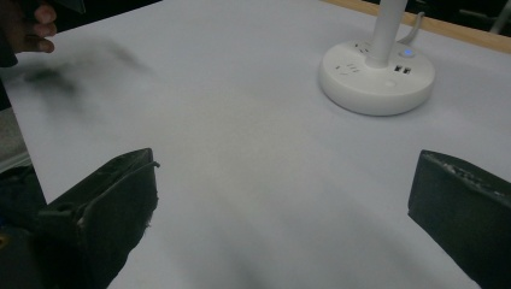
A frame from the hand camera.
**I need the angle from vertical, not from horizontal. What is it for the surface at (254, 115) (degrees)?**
90

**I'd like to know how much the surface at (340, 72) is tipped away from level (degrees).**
1

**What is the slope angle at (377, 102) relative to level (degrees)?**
78

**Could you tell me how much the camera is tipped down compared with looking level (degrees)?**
48

